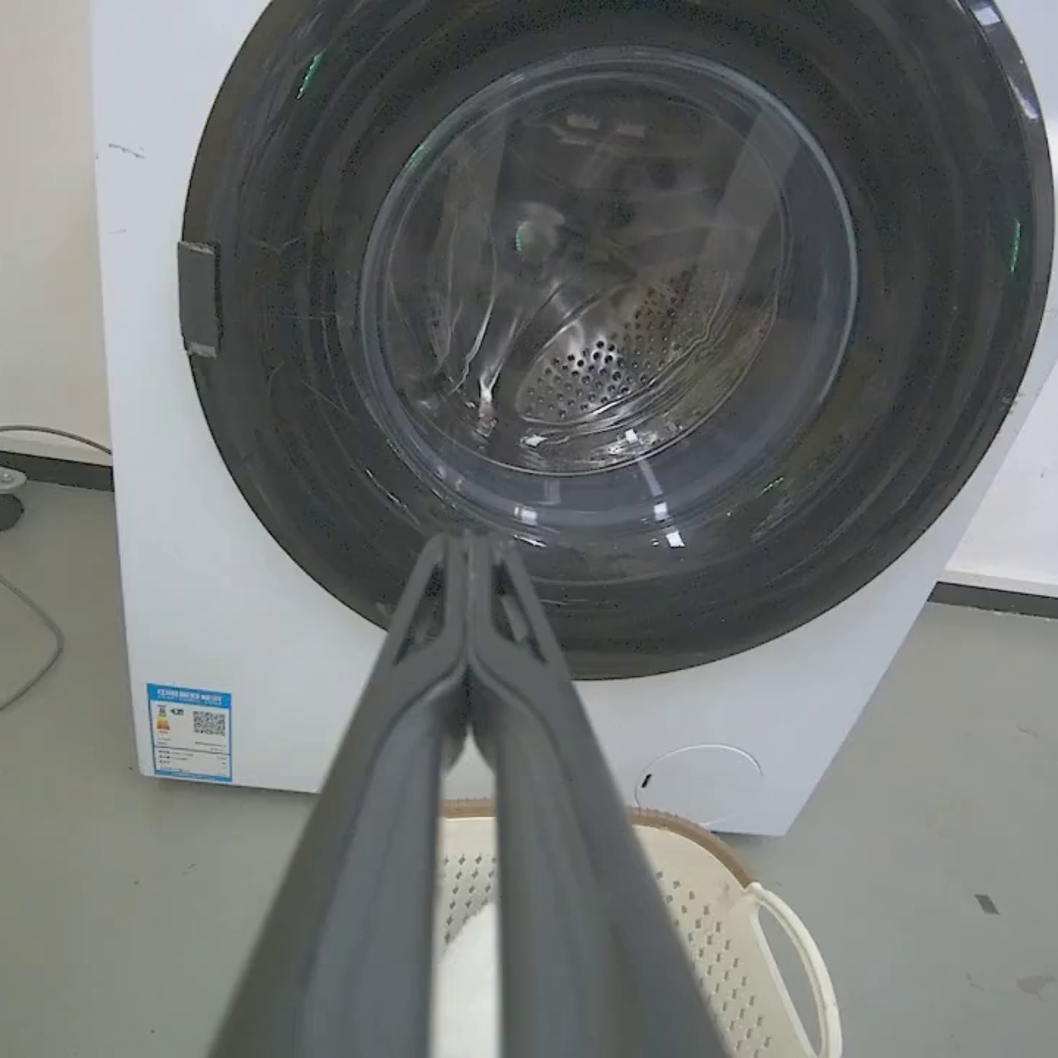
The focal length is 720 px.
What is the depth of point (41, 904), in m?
0.555
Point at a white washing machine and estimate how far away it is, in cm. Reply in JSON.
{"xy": [598, 281], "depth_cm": 47.8}
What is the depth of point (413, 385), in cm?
49.8
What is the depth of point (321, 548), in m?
0.479
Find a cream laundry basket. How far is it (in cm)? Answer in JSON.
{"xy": [716, 898], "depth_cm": 51.6}
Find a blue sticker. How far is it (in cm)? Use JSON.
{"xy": [187, 714], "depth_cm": 59.6}
